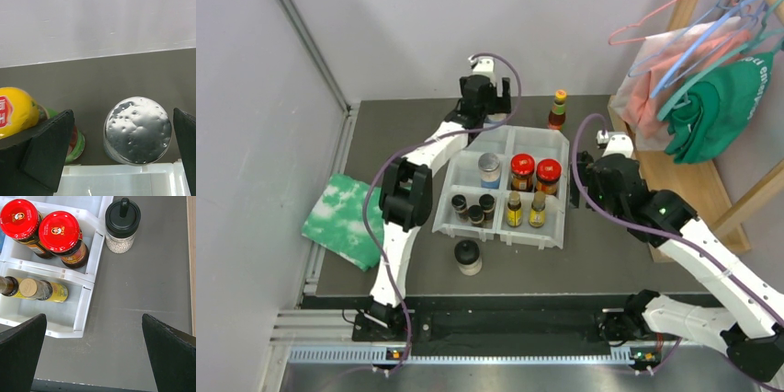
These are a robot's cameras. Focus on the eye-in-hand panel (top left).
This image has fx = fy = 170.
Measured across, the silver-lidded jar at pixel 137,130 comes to 0.057 metres.
